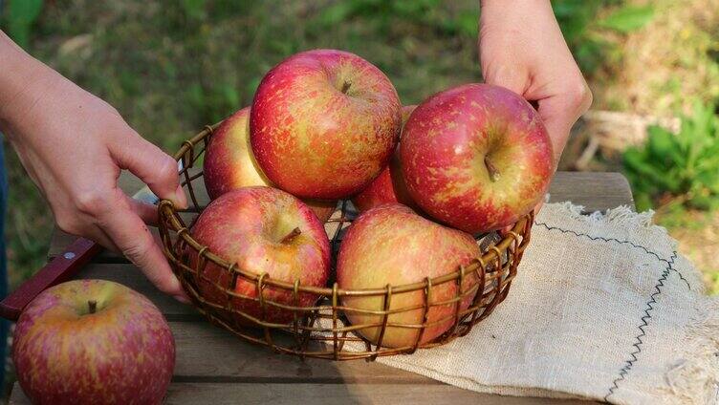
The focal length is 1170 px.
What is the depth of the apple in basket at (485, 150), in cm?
68.3
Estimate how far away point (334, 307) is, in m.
0.677
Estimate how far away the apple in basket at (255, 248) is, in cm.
67.7
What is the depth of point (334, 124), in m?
0.710
